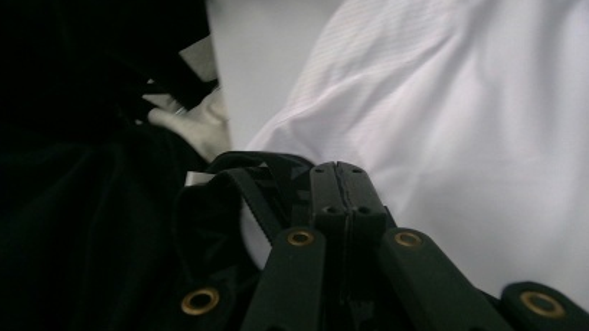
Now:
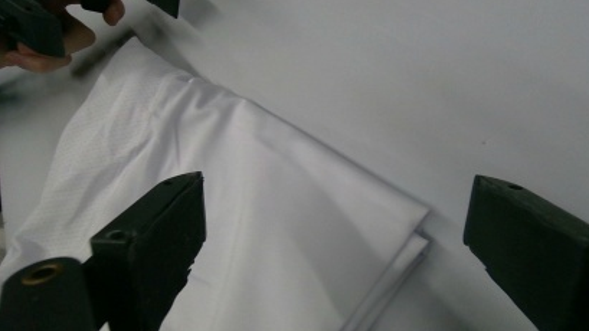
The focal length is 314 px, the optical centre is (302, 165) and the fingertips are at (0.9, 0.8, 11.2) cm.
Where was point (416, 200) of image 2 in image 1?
out of view
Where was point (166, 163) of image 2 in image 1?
[460, 74]
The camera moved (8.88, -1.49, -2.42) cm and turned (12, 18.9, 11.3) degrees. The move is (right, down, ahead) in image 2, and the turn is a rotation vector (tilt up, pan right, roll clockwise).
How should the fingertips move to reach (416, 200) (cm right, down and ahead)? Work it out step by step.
Same point in image 1: out of view, so can't triangulate
Estimated depth ≈ 13.2 cm
Right of the camera = (x - centre x) × depth / focal length = (416 - 302) × 13.2 / 314 = 4.8 cm
Down from the camera = (y - centre y) × depth / focal length = (200 - 165) × 13.2 / 314 = 1.5 cm
Offset = (right, down, depth) - fingertips = (4.8, 1.5, 13.2) - (0.9, 0.8, 11.2) = (3.9, 0.7, 2.0) cm
Between the fingers? no
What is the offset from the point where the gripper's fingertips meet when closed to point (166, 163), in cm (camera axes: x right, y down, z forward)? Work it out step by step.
Same point in image 1: (460, 74)
Lens distortion: small
Without the rotation = (460, 74) rotated by (-12, -18.9, -11.3) degrees = (330, 132)
Parallax in x = 330 - 166 = 164 px
Pixels from centre = 330 - 302 = 28 px
Depth = (focal length × move right - pixels from centre × move ahead) / parallax = (314 × 8.88 - 28 × (-2.42)) / 164 = (2788.32 - (-67.76)) / 164 = 2856.08 / 164 = 17.4 cm
Right of the camera = (x - centre x) × depth / focal length = (166 - 302) × 17.4 / 314 = -7.5 cm
Down from the camera = (y - centre y) × depth / focal length = (163 - 165) × 17.4 / 314 = -0.1 cm
Offset = (right, down, depth) - fingertips = (-7.5, -0.1, 17.4) - (0.9, 0.8, 11.2) = (-8.4, -0.9, 6.2) cm
Between the fingers? no
